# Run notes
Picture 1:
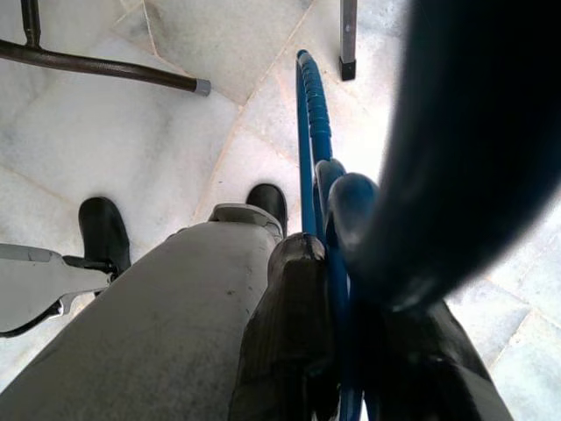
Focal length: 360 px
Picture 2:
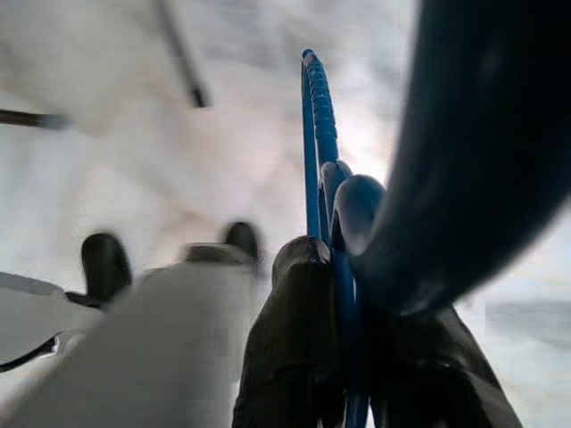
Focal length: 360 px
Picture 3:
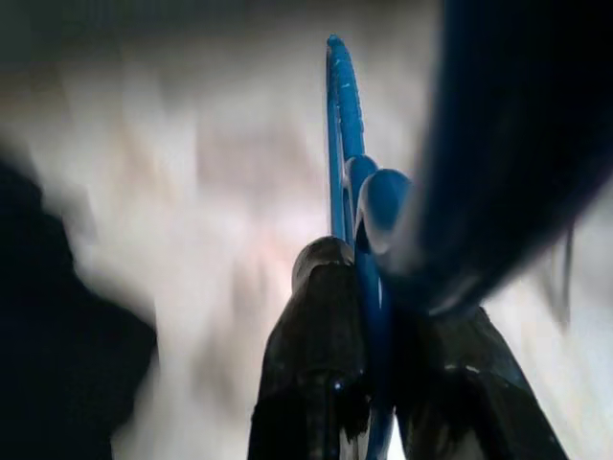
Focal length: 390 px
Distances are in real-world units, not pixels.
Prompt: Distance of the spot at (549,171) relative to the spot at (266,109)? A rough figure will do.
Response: 91 centimetres

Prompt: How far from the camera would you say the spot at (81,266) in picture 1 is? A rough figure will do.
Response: 47 centimetres

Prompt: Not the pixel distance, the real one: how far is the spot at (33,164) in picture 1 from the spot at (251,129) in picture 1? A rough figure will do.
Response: 38 centimetres

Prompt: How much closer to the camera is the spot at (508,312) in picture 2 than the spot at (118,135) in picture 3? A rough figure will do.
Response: 22 centimetres

